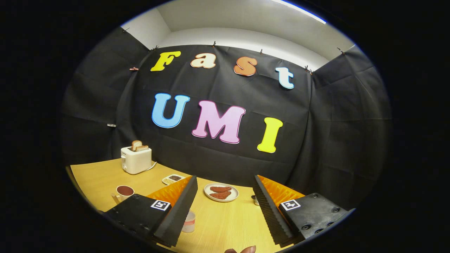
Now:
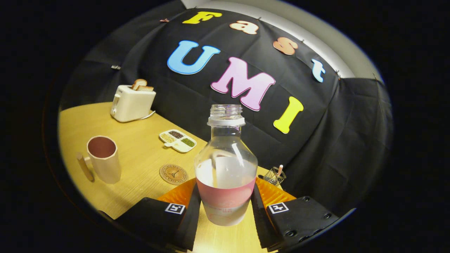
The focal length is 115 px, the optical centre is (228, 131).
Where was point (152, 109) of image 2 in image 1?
[153, 160]
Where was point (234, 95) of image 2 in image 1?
[213, 136]
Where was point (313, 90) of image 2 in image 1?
[287, 99]
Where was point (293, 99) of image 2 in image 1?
[269, 119]
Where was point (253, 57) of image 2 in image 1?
[219, 93]
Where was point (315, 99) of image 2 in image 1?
[293, 108]
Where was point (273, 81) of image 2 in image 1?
[244, 111]
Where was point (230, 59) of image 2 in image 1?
[200, 103]
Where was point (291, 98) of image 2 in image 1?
[266, 119]
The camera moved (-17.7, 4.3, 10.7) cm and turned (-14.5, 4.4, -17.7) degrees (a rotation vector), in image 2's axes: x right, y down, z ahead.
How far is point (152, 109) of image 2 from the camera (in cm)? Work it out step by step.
Same point in image 1: (153, 160)
Lens distortion: too large to triangulate
Estimated depth ≈ 68.3 cm
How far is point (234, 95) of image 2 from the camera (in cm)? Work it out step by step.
Same point in image 1: (213, 136)
Lens distortion: too large to triangulate
Estimated depth ≈ 68.2 cm
